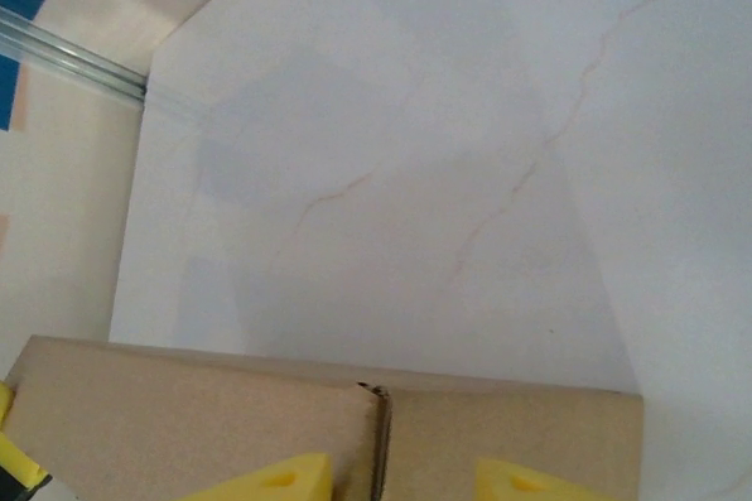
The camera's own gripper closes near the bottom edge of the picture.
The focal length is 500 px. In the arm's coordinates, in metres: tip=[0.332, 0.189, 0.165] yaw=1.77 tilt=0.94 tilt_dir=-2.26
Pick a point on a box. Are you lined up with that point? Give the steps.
Box: pixel (187, 429)
Spot straight below the gripper: (405, 480)
Gap right in the image ≈ -0.072 m
Gap up in the image ≈ 0.007 m
Image right, in the arm's axes = (cos(yaw), sin(yaw)) = (cos(1.77), sin(1.77)) = (-0.198, 0.980)
Image up, in the arm's axes = (-sin(yaw), cos(yaw)) = (-0.980, -0.198)
Move = gap right × image right + gap up × image up = -0.072 × (-0.198, 0.980) + 0.007 × (-0.980, -0.198) = (0.007, -0.072) m
New position = tip + move = (0.332, 0.189) + (0.007, -0.072) = (0.339, 0.117) m
Distance to move = √(0.007² + (-0.072)²) = 0.072 m
Lined up (within 0.02 m)? 0.072 ≥ 0.02, so no
